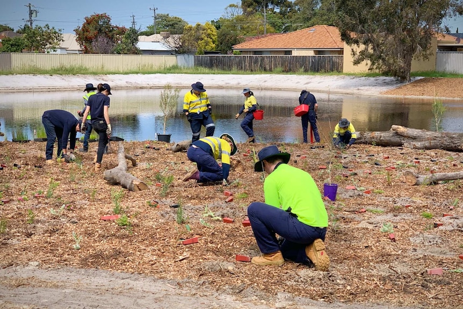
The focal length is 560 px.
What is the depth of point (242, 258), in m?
6.457
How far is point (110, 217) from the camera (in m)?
7.988
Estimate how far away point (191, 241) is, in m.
6.992
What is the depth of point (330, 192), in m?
8.789
